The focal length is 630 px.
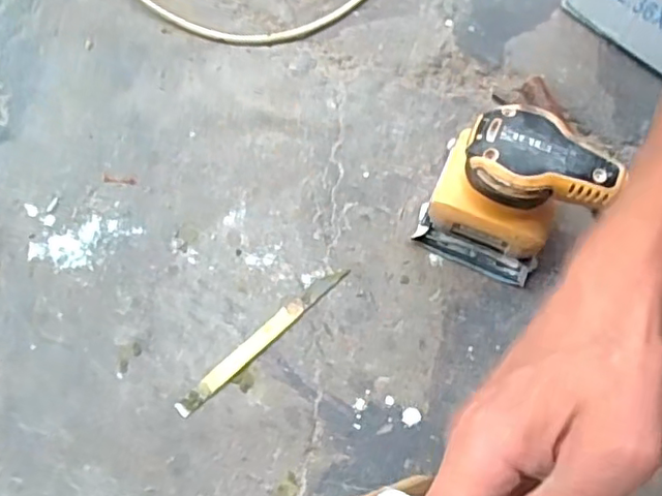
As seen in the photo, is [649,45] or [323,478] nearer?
[323,478]

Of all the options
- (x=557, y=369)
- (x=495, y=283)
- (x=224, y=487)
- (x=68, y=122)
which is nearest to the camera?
(x=557, y=369)

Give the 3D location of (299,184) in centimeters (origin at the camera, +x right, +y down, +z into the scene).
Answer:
(-2.9, -5.9, 58.6)

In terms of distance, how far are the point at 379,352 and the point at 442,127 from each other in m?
0.222

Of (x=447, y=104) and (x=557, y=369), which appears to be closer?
(x=557, y=369)

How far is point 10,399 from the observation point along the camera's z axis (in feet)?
1.693

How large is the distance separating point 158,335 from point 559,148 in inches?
13.83

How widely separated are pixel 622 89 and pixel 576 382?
467 mm

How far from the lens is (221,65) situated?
62.6 centimetres

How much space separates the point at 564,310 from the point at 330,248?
326 mm

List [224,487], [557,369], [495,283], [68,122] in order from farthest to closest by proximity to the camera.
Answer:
[68,122]
[495,283]
[224,487]
[557,369]

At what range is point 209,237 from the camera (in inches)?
22.35

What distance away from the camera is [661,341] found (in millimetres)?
232

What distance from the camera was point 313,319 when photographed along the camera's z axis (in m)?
0.541

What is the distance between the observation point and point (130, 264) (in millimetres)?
558

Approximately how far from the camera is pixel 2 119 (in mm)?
606

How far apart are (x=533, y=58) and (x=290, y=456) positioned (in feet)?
1.445

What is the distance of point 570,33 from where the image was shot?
2.083ft

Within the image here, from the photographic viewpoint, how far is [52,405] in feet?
1.687

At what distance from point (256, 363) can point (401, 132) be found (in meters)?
0.253

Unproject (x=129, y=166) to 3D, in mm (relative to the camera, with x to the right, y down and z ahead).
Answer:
(-188, -76, 588)

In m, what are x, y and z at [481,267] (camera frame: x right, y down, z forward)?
(0.130, 0.017, 0.550)

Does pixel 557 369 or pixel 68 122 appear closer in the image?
pixel 557 369
